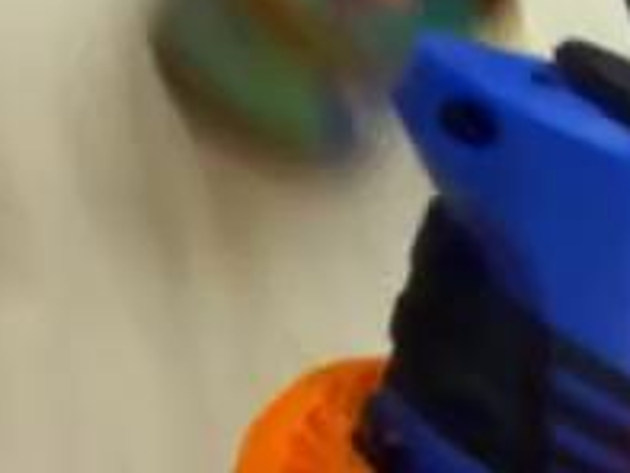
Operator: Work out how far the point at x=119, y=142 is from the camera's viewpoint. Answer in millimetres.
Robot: 507mm from the camera.
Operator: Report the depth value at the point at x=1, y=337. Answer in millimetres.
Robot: 440mm, roughly.
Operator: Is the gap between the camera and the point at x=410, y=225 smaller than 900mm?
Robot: yes
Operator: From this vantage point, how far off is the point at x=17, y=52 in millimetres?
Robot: About 510mm.
